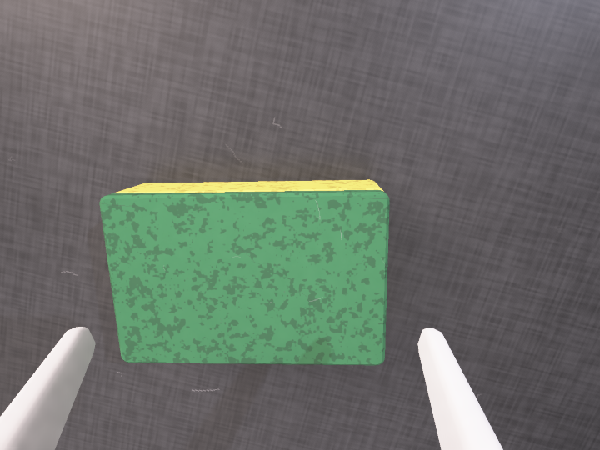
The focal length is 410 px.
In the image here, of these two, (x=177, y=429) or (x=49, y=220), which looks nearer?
(x=49, y=220)

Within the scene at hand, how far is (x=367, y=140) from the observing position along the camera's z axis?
0.152m

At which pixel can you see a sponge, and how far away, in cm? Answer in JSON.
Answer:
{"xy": [249, 272], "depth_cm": 13.3}

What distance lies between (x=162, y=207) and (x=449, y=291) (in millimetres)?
115

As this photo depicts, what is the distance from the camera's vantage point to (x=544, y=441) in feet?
0.587

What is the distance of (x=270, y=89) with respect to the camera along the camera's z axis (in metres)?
0.150

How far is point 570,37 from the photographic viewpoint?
141 mm

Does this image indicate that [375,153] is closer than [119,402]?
Yes

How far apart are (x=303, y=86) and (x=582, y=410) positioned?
179mm

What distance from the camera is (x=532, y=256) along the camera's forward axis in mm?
160

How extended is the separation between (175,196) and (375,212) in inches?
2.50

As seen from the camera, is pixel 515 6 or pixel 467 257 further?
pixel 467 257

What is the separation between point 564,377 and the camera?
0.562ft

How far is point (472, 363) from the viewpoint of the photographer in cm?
17.2

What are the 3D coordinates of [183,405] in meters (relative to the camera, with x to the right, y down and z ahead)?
(-0.053, 0.082, 0.184)

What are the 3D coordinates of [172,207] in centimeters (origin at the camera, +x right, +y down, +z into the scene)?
(-4.1, -0.5, 13.0)

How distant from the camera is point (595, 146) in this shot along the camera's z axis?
149mm

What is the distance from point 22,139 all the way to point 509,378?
0.728 ft
